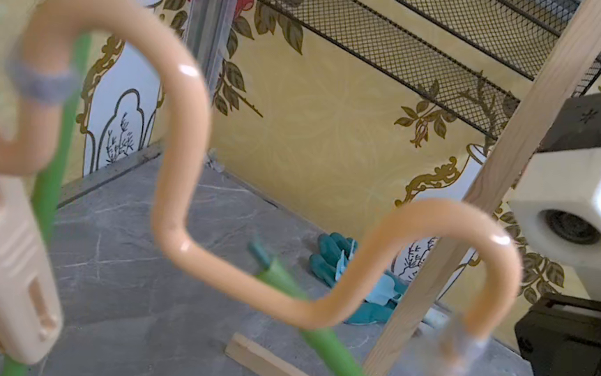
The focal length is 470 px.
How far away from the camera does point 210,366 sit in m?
0.466

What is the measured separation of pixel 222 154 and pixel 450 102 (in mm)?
375

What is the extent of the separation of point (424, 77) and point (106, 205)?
16.51 inches

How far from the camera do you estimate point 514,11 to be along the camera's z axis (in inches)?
20.56

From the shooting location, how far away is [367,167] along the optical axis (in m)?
0.703

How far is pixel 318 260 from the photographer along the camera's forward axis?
61.6 cm

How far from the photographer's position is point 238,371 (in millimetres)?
471

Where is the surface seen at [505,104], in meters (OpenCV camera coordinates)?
(0.270, -0.102, 0.586)

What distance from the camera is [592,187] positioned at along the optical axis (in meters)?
0.112

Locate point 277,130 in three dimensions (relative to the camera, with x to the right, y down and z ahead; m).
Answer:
(-0.028, -0.078, 0.744)

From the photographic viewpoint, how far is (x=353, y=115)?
68.4 centimetres

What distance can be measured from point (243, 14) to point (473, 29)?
32.2cm

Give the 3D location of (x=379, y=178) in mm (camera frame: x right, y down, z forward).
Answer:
(124, -13, 700)

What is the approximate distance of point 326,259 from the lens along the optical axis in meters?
0.617

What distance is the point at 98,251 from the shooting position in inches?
21.34

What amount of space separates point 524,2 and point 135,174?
1.698 ft

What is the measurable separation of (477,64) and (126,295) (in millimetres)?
478
